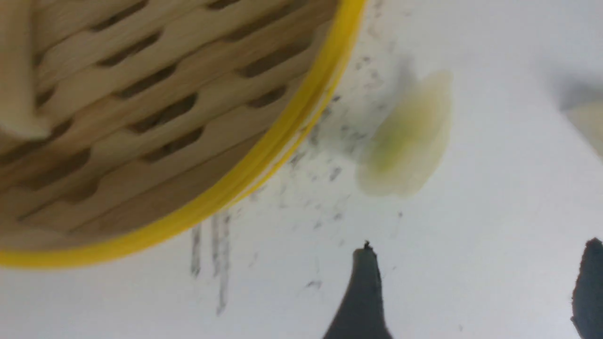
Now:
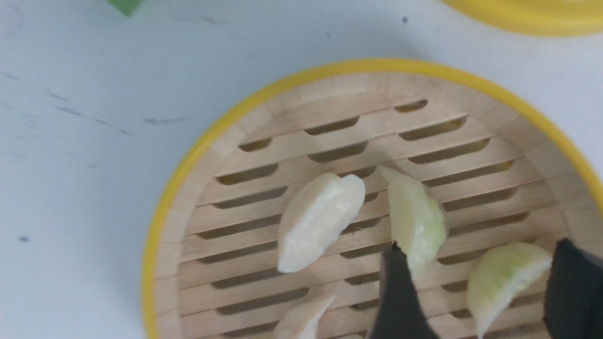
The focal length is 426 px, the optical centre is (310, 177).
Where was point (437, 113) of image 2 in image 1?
out of view
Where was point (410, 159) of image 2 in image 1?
out of view
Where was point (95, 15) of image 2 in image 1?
out of view
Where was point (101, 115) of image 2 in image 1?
out of view
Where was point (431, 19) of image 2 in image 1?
out of view
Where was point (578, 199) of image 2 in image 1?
out of view
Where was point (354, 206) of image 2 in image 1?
out of view
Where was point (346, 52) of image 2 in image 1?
out of view
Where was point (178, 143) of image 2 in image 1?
out of view
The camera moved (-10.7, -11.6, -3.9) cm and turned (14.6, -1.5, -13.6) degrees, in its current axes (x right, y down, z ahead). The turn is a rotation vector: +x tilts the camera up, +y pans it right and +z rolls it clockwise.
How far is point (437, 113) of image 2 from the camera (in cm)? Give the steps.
Match in image 1: out of view, so can't triangulate
Depth by eye: about 23.7 cm
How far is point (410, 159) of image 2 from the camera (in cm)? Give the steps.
Match in image 1: out of view, so can't triangulate
Depth by eye: about 24.7 cm
